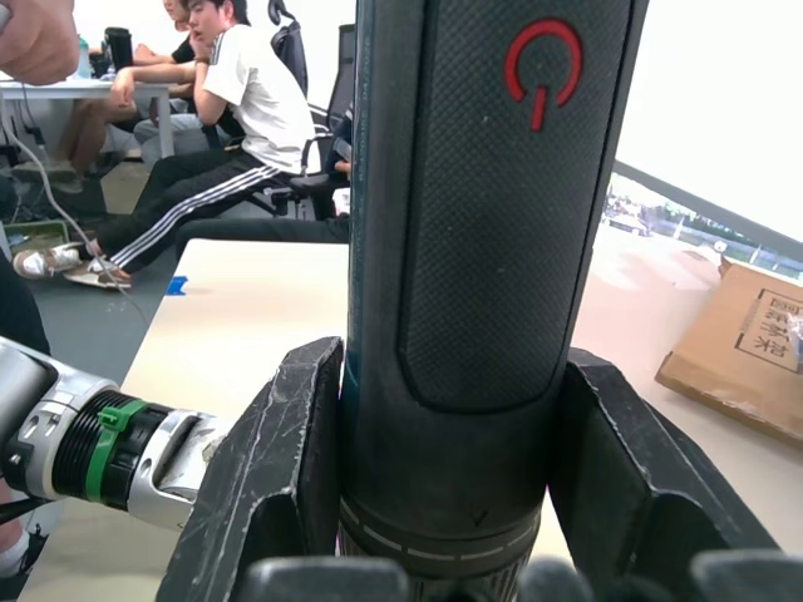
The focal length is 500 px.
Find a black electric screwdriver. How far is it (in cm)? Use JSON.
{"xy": [492, 100], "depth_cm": 5.6}
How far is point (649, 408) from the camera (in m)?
0.068
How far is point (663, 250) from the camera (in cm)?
83.4
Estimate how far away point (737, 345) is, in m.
0.496
